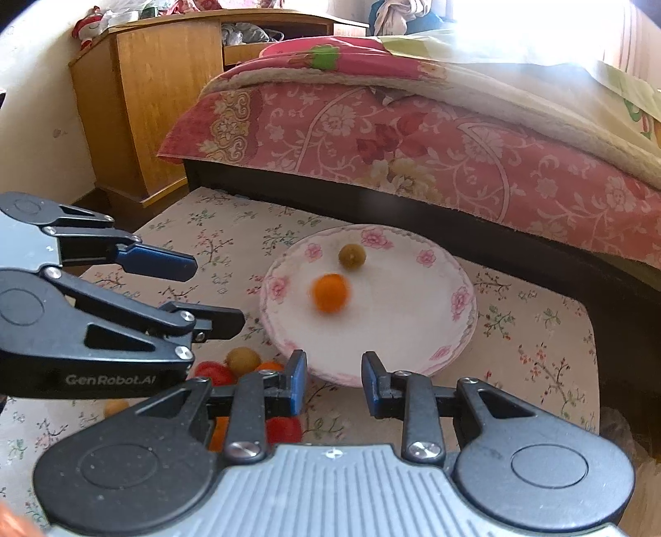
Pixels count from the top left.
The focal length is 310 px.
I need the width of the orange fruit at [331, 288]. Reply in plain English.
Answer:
Somewhere near 31 millimetres.
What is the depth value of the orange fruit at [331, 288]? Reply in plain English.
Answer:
Around 252 millimetres.
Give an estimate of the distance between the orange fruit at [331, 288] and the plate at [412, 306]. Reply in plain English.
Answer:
Approximately 76 millimetres.
